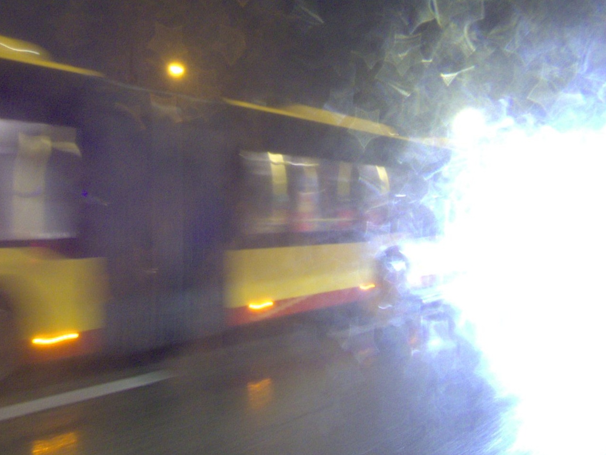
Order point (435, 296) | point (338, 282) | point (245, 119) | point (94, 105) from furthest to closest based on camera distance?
point (435, 296) > point (338, 282) > point (245, 119) > point (94, 105)

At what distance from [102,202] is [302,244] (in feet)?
9.07

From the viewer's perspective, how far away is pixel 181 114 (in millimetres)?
4890

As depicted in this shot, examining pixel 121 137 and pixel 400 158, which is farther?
pixel 400 158

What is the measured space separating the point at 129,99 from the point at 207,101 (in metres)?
0.96

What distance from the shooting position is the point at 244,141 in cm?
541

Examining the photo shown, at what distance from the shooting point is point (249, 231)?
6.62 meters

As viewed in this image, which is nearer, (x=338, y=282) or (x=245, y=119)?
(x=245, y=119)

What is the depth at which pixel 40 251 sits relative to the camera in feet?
12.5

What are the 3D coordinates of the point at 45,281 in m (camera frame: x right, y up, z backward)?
(-2.18, -0.45, -3.82)

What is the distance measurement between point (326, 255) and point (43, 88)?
4.09 metres

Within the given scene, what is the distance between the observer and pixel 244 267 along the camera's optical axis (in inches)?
217

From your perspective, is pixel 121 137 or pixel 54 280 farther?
pixel 121 137

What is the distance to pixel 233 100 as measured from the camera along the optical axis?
17.7ft

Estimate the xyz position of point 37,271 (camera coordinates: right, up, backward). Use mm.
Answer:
(-2262, -363, -3821)

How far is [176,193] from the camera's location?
483cm

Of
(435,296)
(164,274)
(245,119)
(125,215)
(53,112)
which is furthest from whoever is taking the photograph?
(435,296)

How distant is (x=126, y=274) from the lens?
4.43 metres

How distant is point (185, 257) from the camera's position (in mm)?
4945

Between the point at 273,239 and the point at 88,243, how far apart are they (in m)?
2.24

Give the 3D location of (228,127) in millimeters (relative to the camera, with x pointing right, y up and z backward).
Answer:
(-852, 1096, -5343)

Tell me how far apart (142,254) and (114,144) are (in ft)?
3.48

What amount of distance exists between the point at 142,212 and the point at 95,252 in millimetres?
615
